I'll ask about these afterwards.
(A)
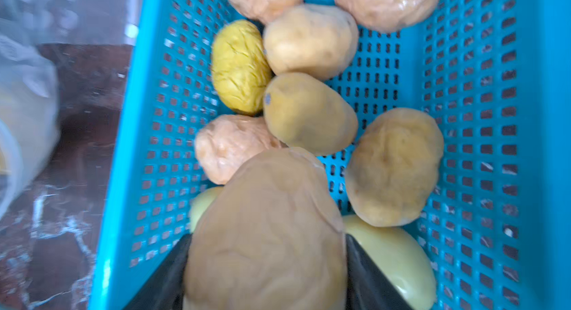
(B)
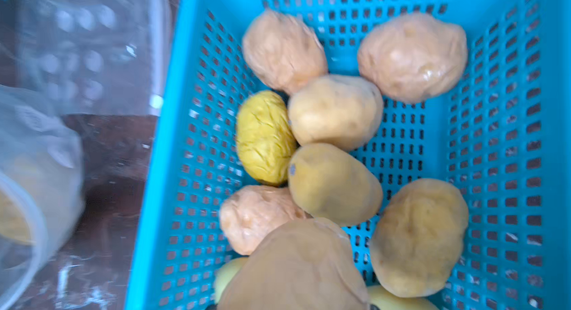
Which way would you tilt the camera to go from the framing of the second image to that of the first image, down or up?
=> down
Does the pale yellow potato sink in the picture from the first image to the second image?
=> yes
